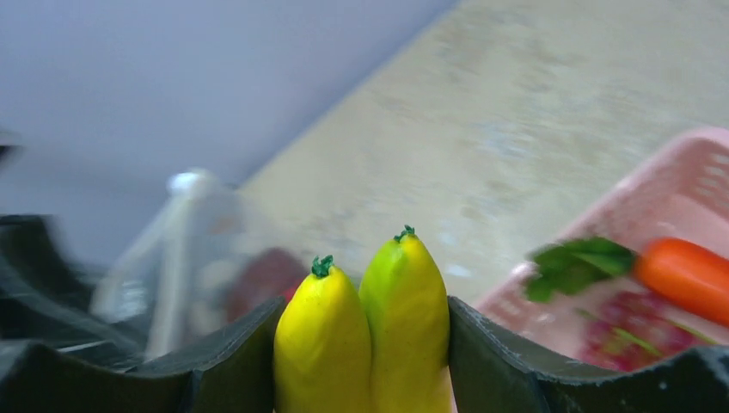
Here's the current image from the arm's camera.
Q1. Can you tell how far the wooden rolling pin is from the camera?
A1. not in view

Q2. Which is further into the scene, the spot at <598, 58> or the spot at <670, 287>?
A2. the spot at <598, 58>

